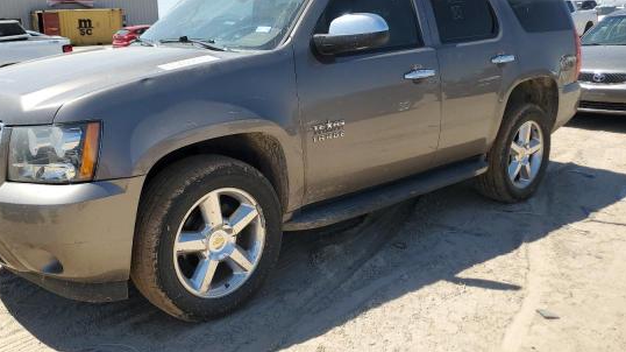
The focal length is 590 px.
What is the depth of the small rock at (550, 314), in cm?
311.5
